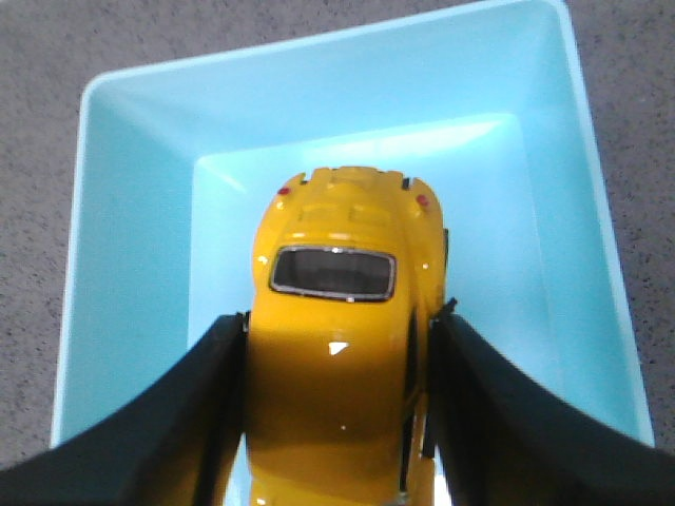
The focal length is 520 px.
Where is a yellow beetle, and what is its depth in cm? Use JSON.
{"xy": [350, 248], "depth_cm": 10.7}
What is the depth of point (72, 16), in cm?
42.7
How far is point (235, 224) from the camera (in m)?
0.346
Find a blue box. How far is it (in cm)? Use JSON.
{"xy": [462, 97], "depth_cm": 30.1}
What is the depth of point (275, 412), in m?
0.104
